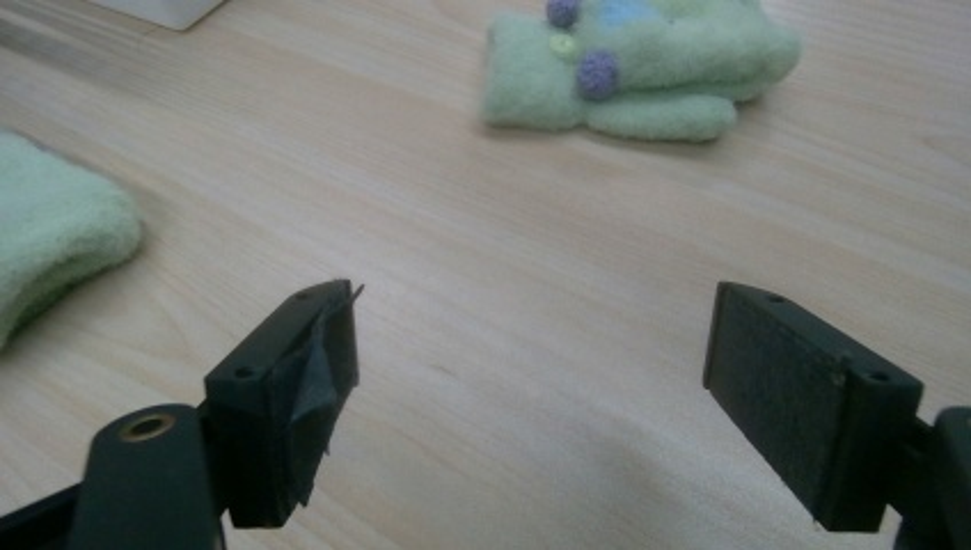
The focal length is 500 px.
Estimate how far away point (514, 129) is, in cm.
19.1
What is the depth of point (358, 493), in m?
0.129
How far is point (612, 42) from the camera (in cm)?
17.5
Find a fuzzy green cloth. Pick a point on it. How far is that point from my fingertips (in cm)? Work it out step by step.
Where the fingertips would meet: pixel (523, 313), depth ~ 11.2 cm
Fuzzy green cloth: pixel (633, 67), depth ~ 17.3 cm
Ahead = object depth - fingertip depth = 17.3 - 11.2 = 6.1 cm
Right of the fingertips ~ 4.3 cm
Down from the fingertips ~ -8.1 cm
Distance = sqrt(ahead**2 + right**2 + down**2) = sqrt(6.1**2 + 4.3**2 + (-8.1)**2) = 11.0 cm
